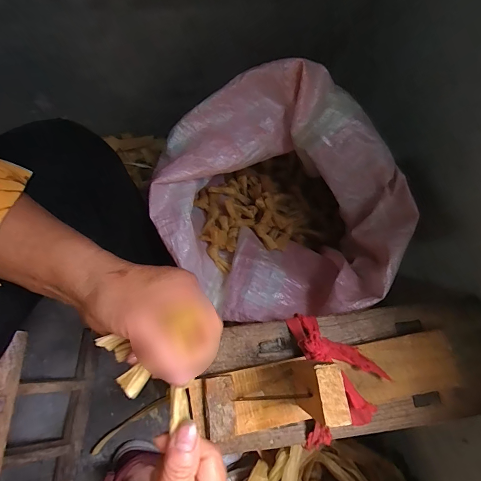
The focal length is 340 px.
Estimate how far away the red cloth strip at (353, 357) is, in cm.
35.1
